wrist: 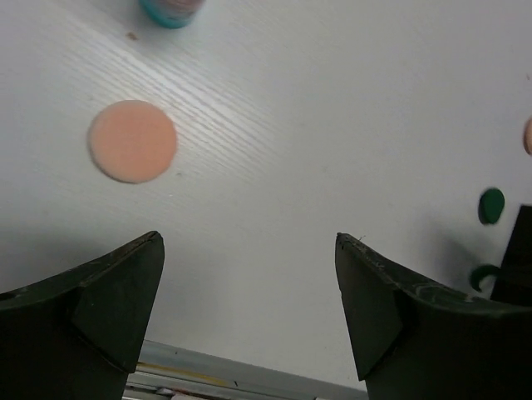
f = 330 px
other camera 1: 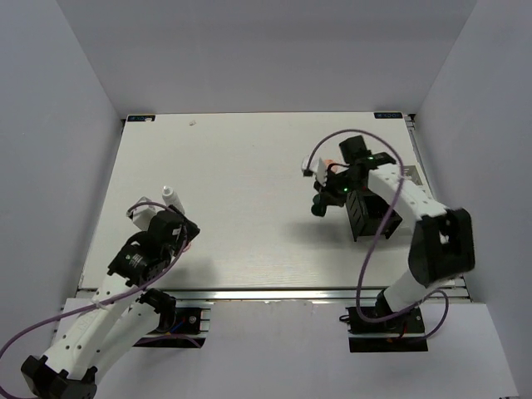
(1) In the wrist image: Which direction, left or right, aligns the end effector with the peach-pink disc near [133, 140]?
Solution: The lateral correction needed for the peach-pink disc near [133, 140] is to the left.
